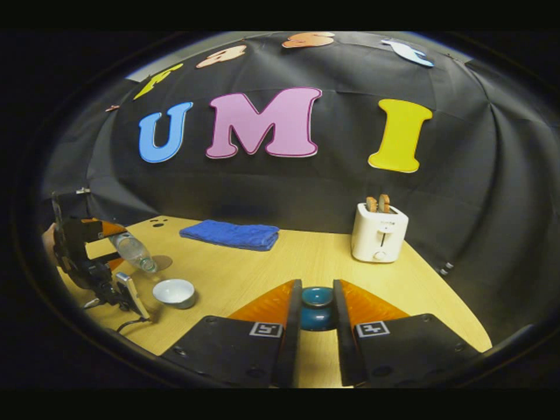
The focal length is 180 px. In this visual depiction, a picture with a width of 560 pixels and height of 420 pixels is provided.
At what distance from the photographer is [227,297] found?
279 mm

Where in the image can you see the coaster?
[162, 262]

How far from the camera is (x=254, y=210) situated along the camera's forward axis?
0.617m

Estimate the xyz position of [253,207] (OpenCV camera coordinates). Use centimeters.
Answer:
(-9.3, -0.9, 61.3)

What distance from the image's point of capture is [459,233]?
1.286 feet

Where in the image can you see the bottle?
(135, 251)

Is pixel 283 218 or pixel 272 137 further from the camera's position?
pixel 283 218

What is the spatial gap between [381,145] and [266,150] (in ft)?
1.121

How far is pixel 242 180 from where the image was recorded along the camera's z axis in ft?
1.884

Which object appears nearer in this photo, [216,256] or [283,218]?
[216,256]

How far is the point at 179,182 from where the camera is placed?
0.643 m

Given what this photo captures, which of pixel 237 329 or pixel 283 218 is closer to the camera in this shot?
pixel 237 329

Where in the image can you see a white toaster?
(379, 233)

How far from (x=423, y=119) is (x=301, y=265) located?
0.608 meters

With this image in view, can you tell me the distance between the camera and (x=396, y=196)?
1.520 ft

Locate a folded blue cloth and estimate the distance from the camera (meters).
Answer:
[230,234], 0.566 meters

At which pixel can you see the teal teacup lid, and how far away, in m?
[316,301], 0.108 m

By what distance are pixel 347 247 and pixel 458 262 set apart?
0.489m

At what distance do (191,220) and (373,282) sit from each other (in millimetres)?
739

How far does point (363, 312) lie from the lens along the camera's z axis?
0.075m

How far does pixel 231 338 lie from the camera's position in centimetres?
5.3

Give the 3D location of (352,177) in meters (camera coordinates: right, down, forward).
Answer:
(0.208, -0.113, 0.486)
